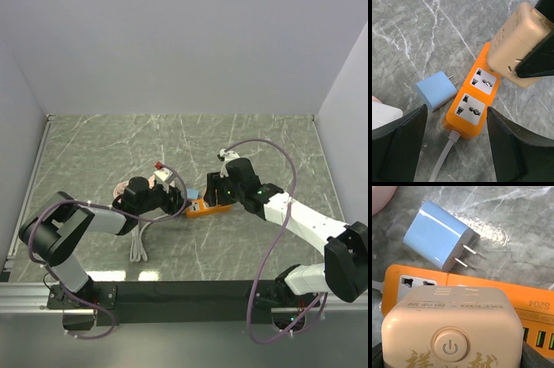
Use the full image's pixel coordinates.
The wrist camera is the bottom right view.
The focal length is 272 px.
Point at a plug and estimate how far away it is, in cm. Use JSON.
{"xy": [452, 358], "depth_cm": 10.5}
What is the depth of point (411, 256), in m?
0.25
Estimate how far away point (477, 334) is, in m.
0.10
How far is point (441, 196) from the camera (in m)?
0.24
